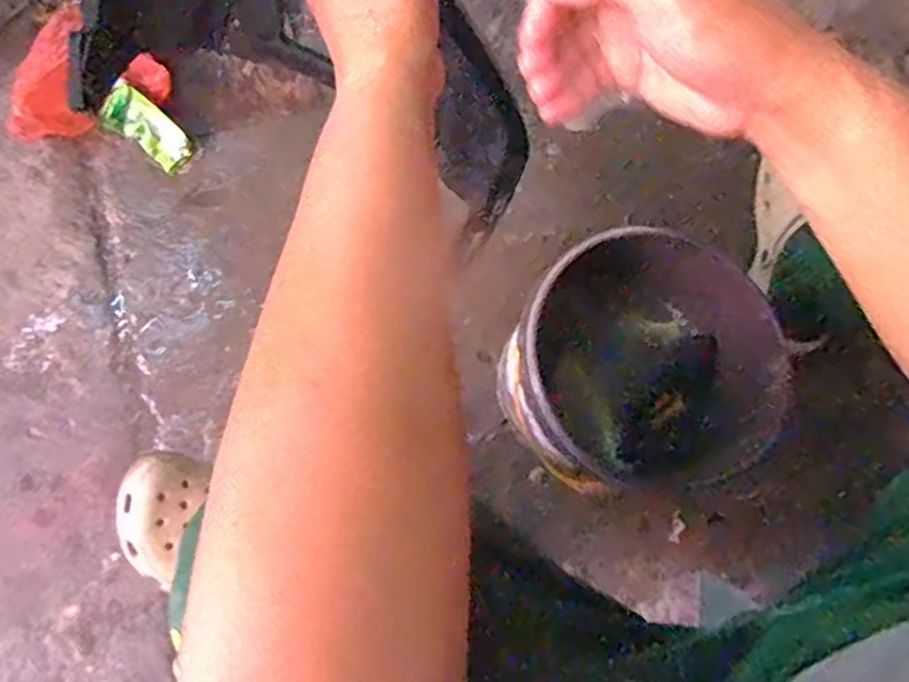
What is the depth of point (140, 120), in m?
0.836
